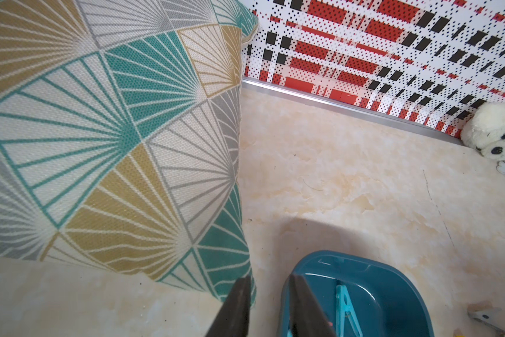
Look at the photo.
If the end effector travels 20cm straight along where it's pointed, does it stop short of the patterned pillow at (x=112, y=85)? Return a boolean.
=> False
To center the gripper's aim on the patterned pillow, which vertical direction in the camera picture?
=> Go up.
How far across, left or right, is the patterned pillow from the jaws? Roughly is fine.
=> Should be 11cm to the left.
